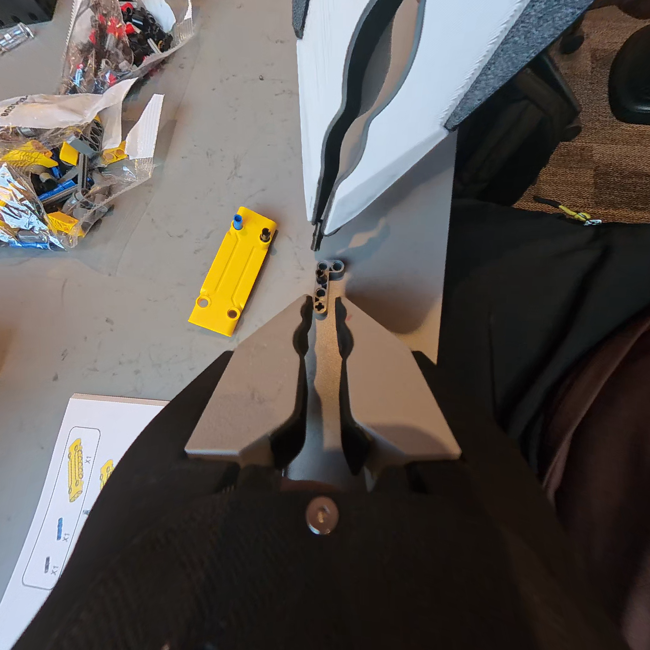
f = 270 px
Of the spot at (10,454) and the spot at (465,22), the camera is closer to the spot at (465,22).
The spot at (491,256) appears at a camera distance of 0.24 meters.
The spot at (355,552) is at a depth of 0.05 meters.
